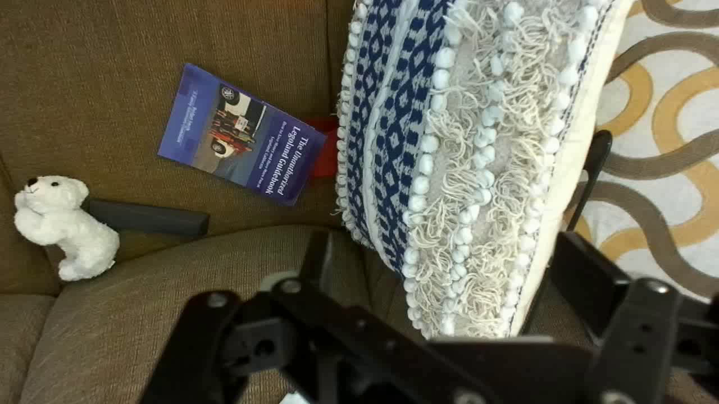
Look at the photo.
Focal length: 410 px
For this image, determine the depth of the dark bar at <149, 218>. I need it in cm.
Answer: 69.0 centimeters
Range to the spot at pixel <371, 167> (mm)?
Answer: 499 millimeters
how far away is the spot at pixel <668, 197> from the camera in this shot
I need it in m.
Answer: 0.513 meters
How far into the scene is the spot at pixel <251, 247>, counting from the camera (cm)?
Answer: 69.0 centimeters
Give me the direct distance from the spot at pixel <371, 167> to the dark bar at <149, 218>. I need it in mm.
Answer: 419 millimeters
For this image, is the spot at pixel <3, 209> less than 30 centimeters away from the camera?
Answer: no
